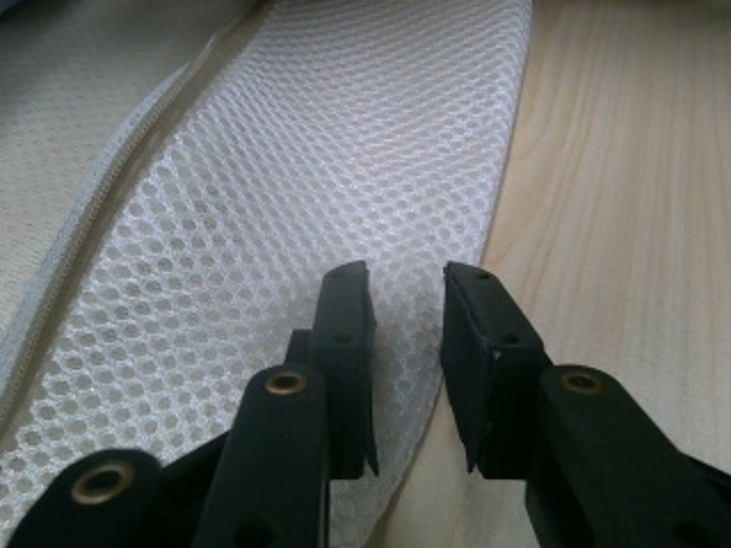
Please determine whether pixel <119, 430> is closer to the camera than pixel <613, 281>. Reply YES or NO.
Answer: YES
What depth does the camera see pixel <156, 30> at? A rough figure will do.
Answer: 164 mm
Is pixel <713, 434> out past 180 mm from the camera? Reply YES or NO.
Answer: NO
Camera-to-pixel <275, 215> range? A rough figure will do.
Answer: 134 mm
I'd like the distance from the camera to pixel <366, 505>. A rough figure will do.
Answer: 88 mm
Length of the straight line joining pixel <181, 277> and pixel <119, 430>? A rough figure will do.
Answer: 41 mm
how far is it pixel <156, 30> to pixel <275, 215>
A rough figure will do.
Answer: 86 mm
